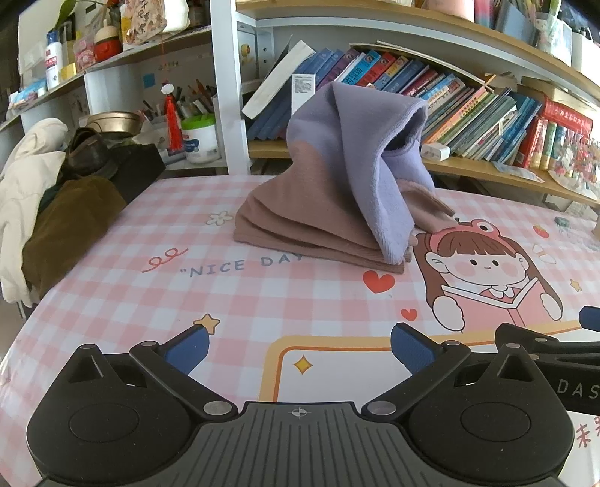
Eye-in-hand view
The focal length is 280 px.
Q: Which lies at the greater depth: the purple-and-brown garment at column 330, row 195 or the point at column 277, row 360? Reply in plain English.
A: Looks like the purple-and-brown garment at column 330, row 195.
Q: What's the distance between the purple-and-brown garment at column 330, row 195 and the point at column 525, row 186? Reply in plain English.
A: Around 0.497 metres, point to point.
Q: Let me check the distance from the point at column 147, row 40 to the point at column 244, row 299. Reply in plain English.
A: The distance is about 0.555 metres.
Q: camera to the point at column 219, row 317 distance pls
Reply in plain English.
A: Maybe 0.251 metres.
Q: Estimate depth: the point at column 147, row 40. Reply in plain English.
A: Approximately 0.373 metres.
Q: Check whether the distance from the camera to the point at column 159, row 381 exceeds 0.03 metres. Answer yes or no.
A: yes
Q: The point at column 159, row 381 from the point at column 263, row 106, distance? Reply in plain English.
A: About 0.455 metres, straight-line.
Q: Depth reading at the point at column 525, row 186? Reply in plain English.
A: 0.443 metres, roughly.
